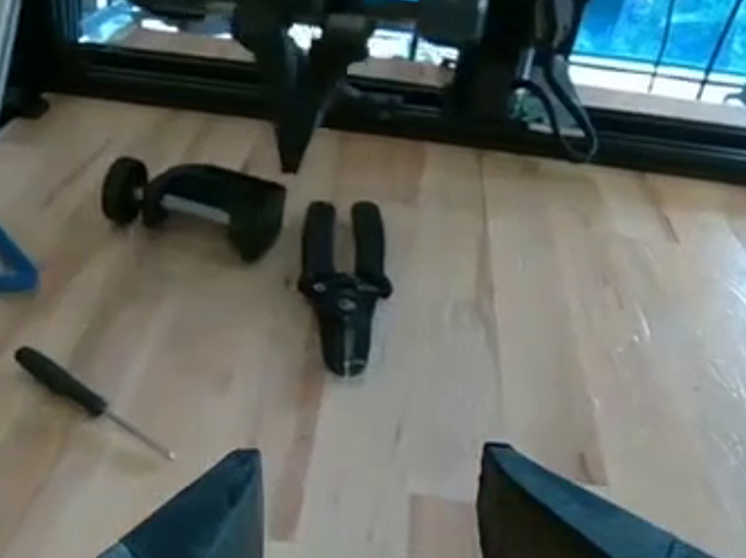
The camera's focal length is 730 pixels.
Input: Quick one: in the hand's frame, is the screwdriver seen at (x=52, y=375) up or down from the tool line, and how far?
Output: Down by 2.8 inches
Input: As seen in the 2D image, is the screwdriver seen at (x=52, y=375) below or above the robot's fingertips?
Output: Above
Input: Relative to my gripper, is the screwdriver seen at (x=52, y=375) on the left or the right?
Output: Left
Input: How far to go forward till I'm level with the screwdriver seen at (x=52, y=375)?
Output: 8.4 inches
